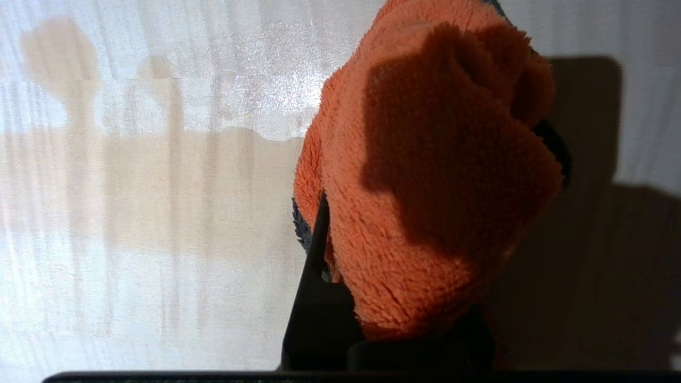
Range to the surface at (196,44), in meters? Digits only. 0.14
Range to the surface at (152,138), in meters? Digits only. 0.15
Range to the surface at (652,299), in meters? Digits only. 0.13
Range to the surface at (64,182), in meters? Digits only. 0.17
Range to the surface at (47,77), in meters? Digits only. 0.16
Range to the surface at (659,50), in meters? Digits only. 0.11
